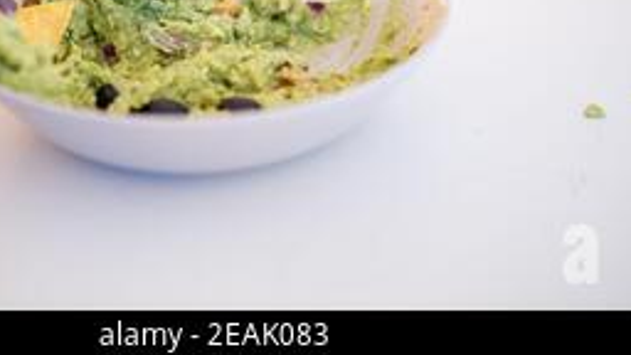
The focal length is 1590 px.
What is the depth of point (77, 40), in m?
0.85
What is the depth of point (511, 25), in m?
0.91
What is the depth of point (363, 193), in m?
0.78
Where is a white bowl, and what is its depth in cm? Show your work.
Pixel: (252, 124)
Endpoints: (16, 114), (444, 6)
Size in pixels = √((444 - 16)² + (114 - 6)²) = 441 px
True size ≈ 21.0 cm
Depth = focal length · true size / size in pixels = 1590 · 21.0 / 441 = 75.7 cm
